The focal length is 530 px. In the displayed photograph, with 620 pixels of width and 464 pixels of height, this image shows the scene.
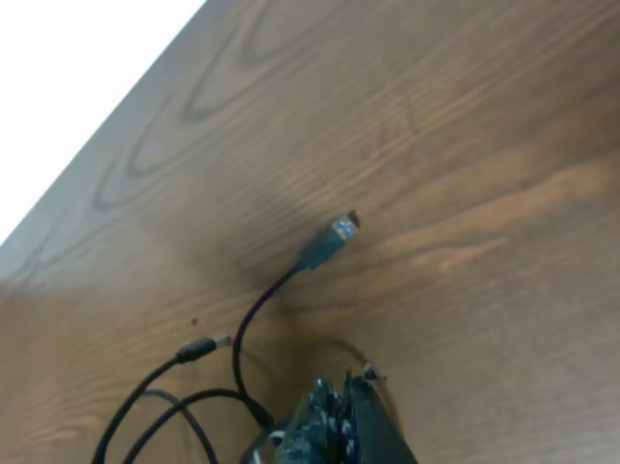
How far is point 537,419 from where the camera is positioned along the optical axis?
9.40 inches

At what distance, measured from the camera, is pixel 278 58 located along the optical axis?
0.421 metres

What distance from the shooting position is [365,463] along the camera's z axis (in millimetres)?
67

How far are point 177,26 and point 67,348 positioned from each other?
1.250ft

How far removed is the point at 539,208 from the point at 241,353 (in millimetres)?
237

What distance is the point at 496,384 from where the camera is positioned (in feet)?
0.837

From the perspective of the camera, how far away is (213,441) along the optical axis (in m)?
0.401

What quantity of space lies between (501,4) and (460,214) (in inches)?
4.64

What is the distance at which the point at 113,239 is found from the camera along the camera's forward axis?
579mm

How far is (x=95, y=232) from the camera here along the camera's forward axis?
0.613 meters

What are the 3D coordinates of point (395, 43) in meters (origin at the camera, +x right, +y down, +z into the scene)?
(0.054, -0.120, 0.337)

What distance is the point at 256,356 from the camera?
382mm

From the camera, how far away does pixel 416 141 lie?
0.313 m

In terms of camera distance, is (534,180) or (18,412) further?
(18,412)

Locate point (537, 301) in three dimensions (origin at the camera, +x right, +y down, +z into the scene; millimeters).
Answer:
(108, 33, 248)

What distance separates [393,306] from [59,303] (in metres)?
0.500

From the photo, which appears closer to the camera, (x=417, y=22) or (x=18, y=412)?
(x=417, y=22)

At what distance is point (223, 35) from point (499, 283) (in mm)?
350

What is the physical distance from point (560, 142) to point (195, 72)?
361 mm

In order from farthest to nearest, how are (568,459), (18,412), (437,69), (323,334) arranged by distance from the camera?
(18,412), (323,334), (437,69), (568,459)

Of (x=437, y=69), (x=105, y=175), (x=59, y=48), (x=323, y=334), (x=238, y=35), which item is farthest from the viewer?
(x=105, y=175)

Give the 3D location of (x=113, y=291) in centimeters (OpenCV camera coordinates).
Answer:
(-20.5, 6.3, 55.9)
